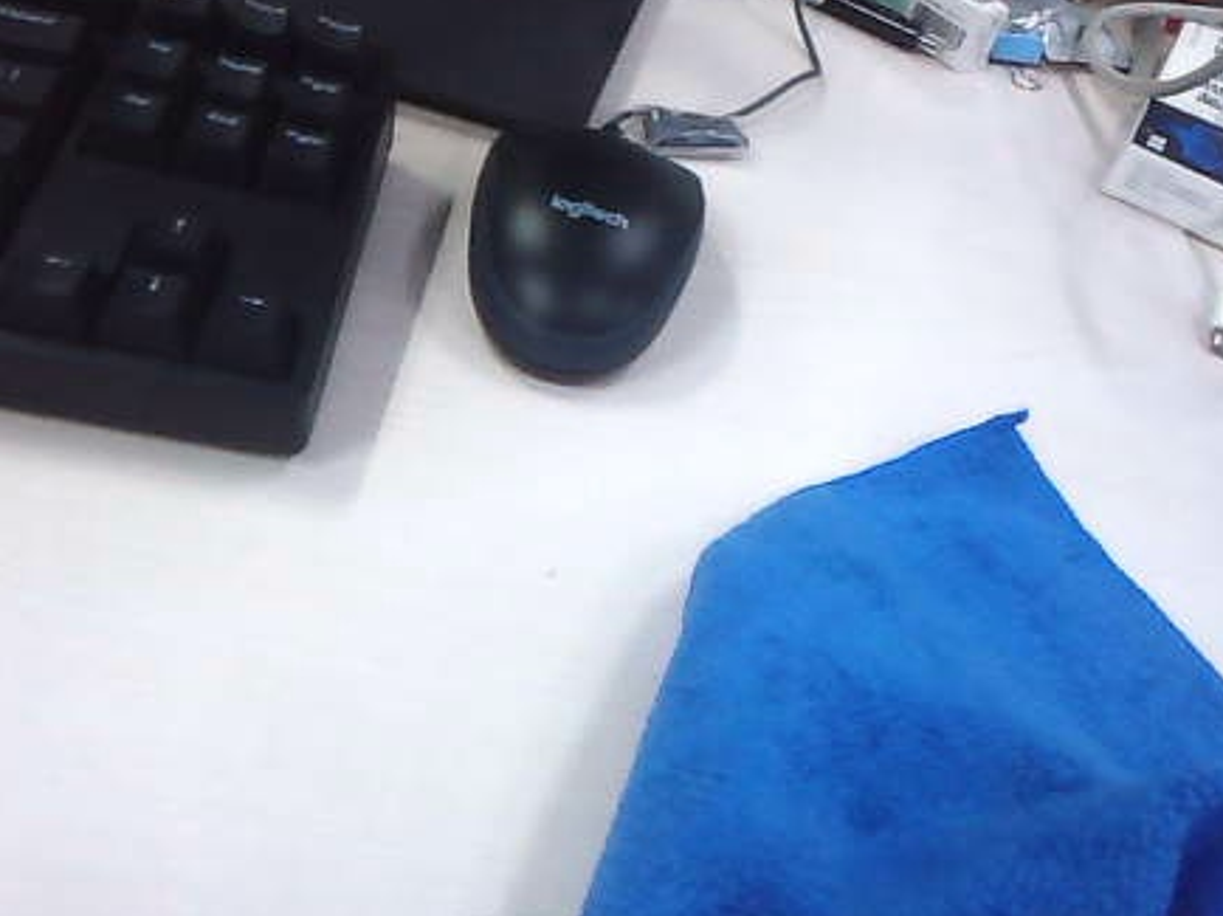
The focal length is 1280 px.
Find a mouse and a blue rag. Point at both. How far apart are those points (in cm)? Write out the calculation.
Mouse: pixel (590, 221), depth ≈ 32.0 cm
Blue rag: pixel (959, 841), depth ≈ 18.5 cm
Offset in the image plane ≈ 12.6 cm
Depth offset = 32.0 − 18.5 = 13.5 cm
Straight-line distance = √(offset in the image plane² + depth offset²) = √(12.6² + 13.5²) = 18.5 cm
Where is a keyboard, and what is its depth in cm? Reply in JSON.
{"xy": [26, 178], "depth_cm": 28.3}
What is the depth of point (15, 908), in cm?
19.8
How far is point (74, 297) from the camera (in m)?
0.256
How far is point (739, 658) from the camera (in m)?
0.222
